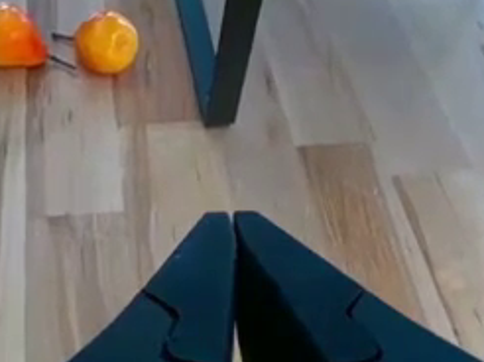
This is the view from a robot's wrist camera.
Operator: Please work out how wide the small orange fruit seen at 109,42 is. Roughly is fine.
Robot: around 0.03 meters
